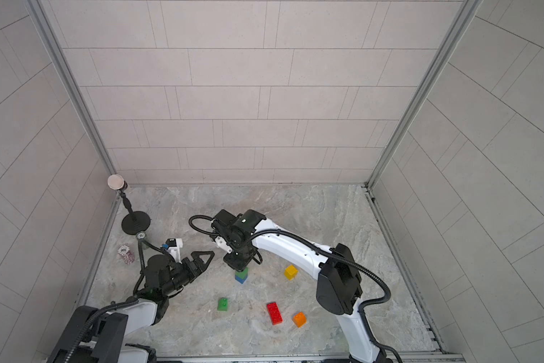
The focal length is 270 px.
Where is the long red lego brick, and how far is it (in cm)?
(273, 309), 83.1 cm
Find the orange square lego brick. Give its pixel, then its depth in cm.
(300, 319), 82.2 cm
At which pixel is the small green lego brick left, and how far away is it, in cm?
(222, 304), 84.6 cm
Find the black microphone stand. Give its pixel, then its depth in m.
(137, 223), 1.060 m
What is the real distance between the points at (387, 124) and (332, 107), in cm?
23.8
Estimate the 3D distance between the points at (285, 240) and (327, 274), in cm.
11.4
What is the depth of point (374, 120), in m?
1.000
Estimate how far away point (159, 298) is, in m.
0.697
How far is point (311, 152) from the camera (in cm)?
112.1
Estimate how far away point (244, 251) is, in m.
0.714
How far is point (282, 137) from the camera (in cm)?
106.3
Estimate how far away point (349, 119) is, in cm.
100.2
